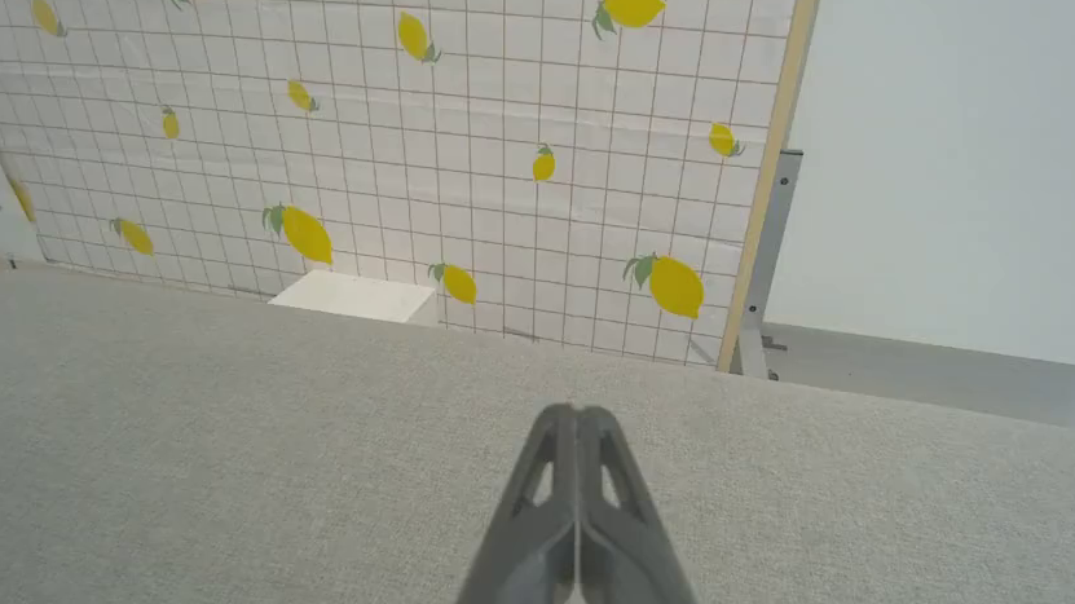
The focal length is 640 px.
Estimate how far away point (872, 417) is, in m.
0.399
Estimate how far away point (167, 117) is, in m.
0.917
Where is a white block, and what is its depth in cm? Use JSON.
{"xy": [331, 292], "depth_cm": 94.0}
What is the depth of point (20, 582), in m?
0.255
